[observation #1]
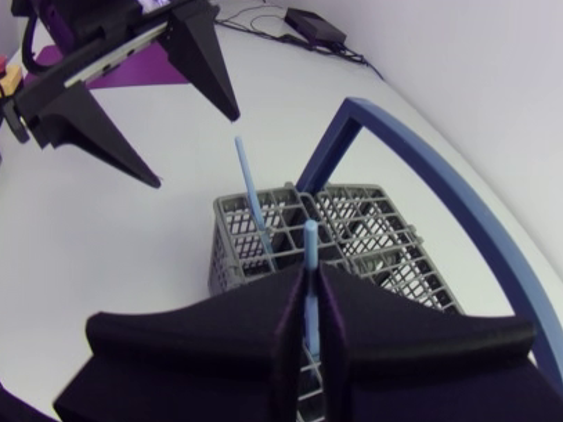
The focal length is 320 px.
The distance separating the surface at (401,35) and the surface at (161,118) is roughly 69.1 centimetres.
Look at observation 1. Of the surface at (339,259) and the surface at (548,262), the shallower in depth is the surface at (339,259).
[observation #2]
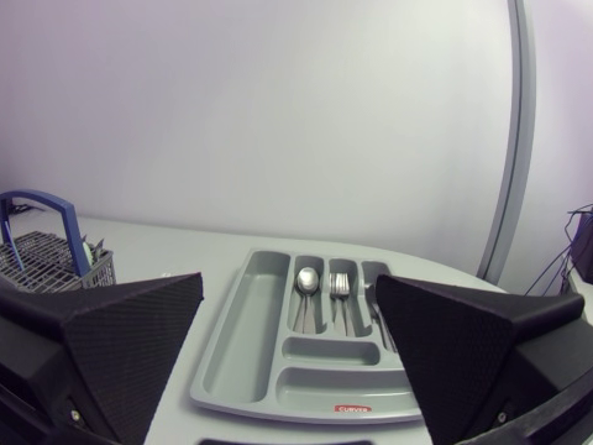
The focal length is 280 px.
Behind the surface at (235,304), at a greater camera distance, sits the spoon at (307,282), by 11.0 centimetres.
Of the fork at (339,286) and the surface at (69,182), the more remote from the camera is the surface at (69,182).
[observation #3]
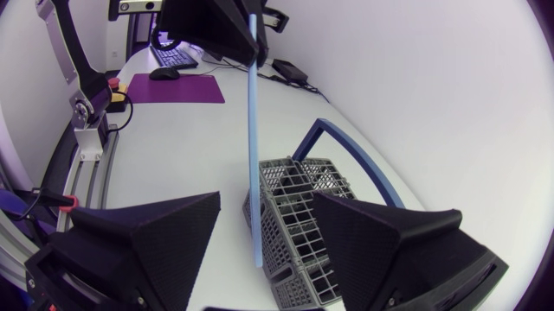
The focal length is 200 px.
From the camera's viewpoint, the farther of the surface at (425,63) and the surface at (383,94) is the surface at (383,94).
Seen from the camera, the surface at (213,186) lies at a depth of 37.5 centimetres.
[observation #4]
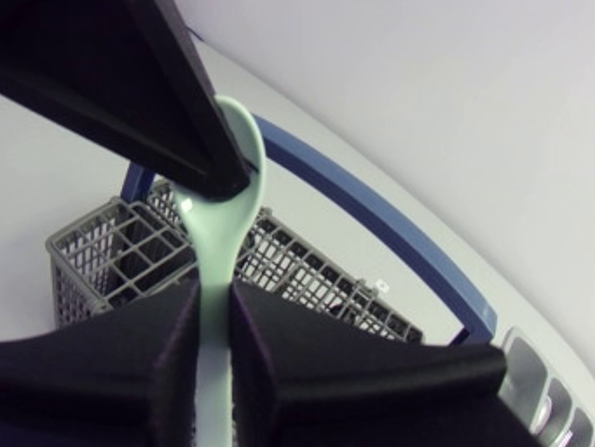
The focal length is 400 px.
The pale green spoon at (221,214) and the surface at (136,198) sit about 16.8 centimetres from each other.
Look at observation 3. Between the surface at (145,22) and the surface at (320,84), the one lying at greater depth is the surface at (145,22).
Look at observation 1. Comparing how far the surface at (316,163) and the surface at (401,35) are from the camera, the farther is the surface at (401,35).
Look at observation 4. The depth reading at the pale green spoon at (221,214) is 10.1 centimetres.
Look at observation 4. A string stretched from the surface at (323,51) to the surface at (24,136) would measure 56.1 centimetres.
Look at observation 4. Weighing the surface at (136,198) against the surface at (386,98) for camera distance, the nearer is the surface at (136,198).
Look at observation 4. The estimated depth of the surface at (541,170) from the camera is 56.8 centimetres.
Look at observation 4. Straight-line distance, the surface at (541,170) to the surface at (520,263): 16.6 centimetres.
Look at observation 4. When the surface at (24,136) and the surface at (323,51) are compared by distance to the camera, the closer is the surface at (24,136).
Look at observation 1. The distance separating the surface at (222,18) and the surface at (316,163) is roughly 87.1 centimetres.
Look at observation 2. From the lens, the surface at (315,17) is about 60.6 centimetres away.
